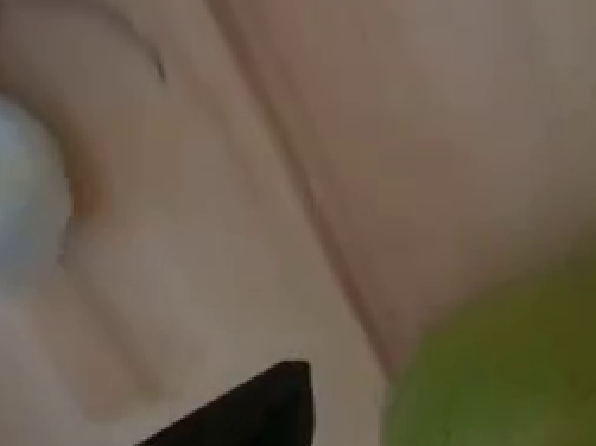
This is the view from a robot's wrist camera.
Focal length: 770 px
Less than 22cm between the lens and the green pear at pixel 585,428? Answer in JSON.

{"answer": true}

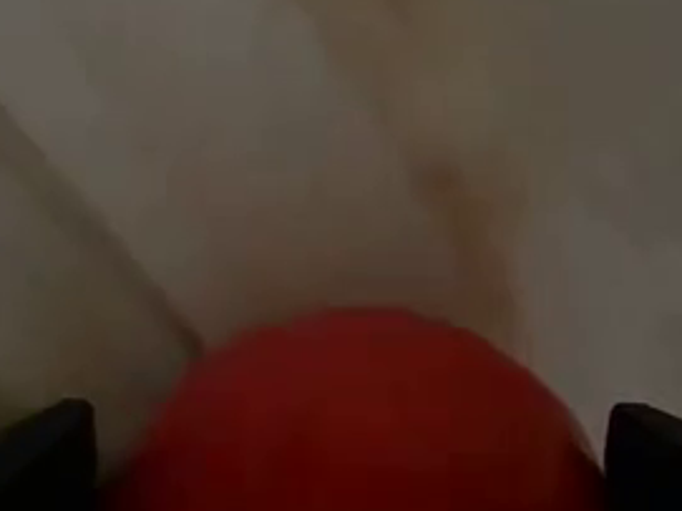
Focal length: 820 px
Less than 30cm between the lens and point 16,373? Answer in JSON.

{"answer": true}

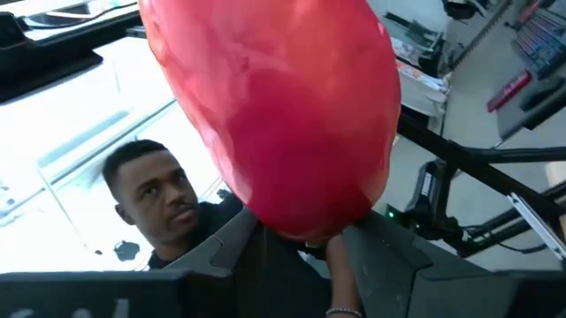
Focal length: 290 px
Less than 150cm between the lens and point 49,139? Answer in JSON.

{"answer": false}

